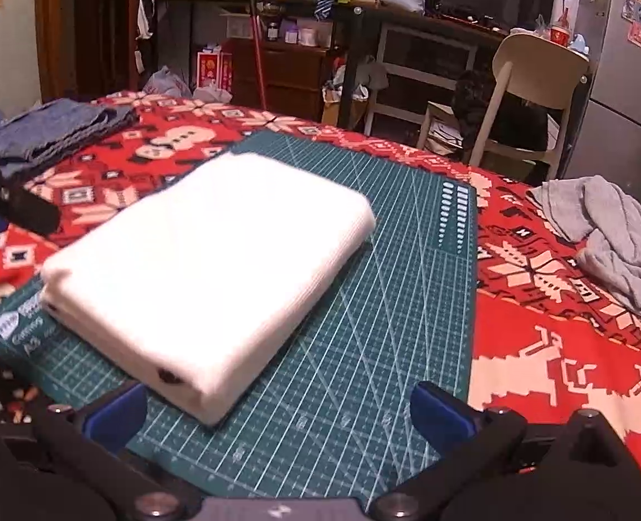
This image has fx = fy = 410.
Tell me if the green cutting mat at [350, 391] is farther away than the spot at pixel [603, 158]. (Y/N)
N
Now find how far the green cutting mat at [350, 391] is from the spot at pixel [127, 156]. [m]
0.375 meters
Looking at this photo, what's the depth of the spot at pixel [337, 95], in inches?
67.3 inches
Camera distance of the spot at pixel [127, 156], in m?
0.429 meters
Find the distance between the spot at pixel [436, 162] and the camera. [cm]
55.4 centimeters
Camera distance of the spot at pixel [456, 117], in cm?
107.2 centimeters
